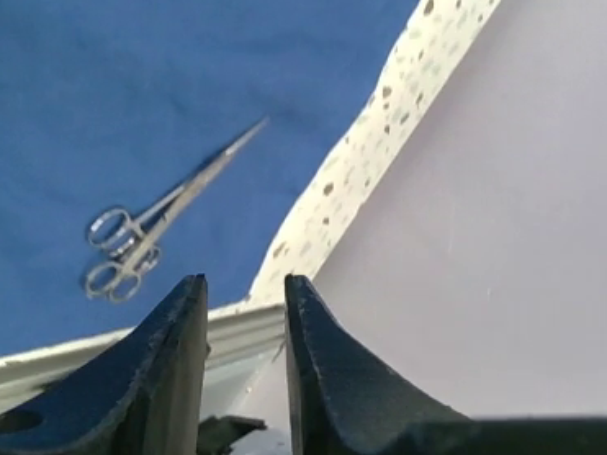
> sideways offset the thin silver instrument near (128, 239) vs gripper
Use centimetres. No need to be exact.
Best guess: 10 centimetres to the left.
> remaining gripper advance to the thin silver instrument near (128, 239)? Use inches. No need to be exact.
7 inches from the fingertips.
